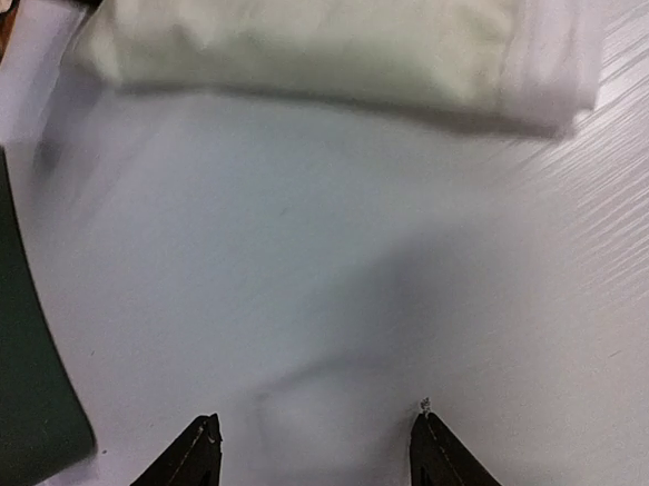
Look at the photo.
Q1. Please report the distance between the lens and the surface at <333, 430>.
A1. Depth: 11.1 cm.

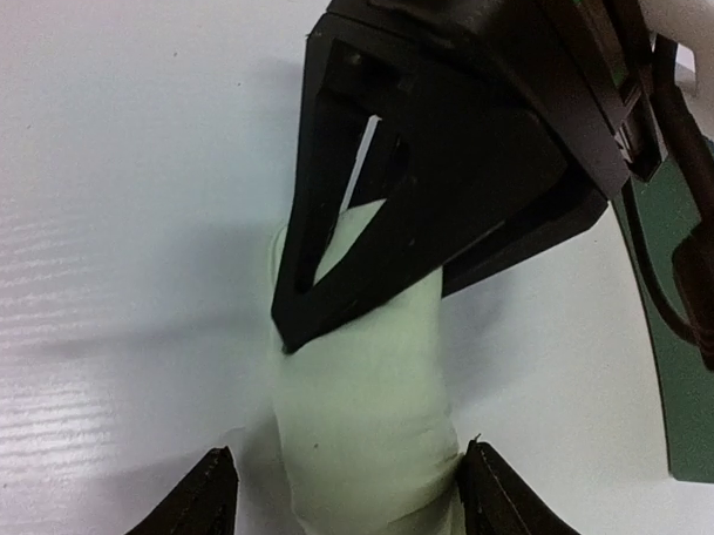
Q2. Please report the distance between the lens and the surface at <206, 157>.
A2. Depth: 11.9 cm.

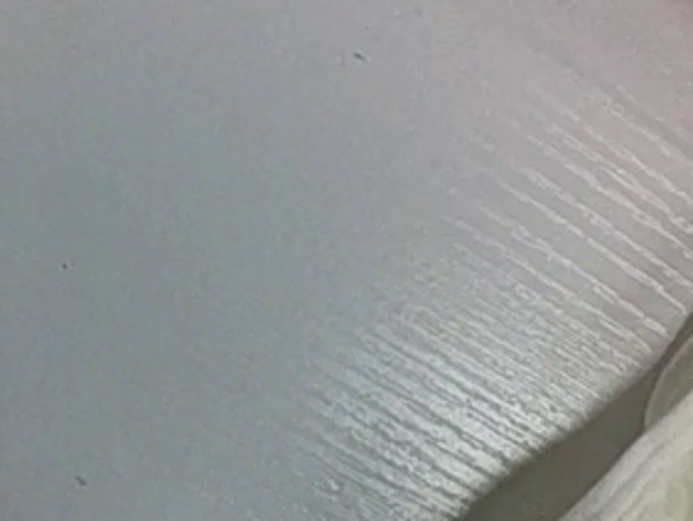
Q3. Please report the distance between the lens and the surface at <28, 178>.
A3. Depth: 12.5 cm.

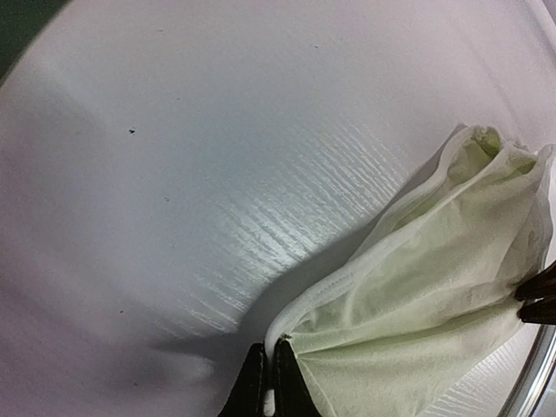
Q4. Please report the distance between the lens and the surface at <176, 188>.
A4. Depth: 9.1 cm.

